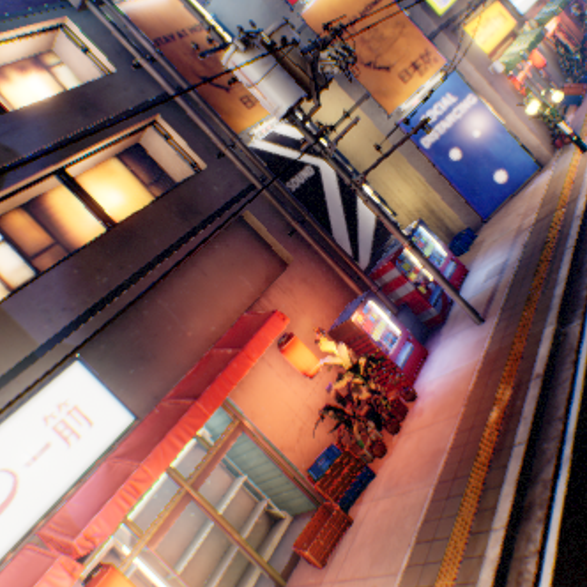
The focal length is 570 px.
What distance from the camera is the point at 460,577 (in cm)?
722

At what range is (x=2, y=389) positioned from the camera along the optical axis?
910 centimetres

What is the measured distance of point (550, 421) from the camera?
837 centimetres

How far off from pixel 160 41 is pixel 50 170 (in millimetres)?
4918

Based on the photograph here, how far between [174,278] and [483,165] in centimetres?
1129

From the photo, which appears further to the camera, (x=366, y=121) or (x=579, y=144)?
(x=366, y=121)

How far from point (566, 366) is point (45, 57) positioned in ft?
42.5

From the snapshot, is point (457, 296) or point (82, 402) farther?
point (457, 296)

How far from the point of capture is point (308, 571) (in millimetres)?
10184

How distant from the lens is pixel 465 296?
14447 mm

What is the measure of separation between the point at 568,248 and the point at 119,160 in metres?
10.3

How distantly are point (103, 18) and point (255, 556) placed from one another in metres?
11.8

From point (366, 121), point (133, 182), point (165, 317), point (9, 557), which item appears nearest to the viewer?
point (9, 557)

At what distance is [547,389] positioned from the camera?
896 centimetres

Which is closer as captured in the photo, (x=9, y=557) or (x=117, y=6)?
(x=9, y=557)

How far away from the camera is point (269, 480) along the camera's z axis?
1217cm

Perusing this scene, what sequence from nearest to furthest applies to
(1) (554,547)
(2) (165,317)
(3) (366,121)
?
(1) (554,547) → (2) (165,317) → (3) (366,121)

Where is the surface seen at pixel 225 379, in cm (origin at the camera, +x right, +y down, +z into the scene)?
(-114, 141, 1010)

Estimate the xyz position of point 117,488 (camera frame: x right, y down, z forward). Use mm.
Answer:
(-2524, 2771, 8820)

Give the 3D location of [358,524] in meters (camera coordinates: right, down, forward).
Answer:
(1.13, 3.84, 10.08)

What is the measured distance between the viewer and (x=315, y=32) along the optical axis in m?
17.2

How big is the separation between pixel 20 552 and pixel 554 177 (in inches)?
618

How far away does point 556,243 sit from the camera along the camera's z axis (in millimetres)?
12568
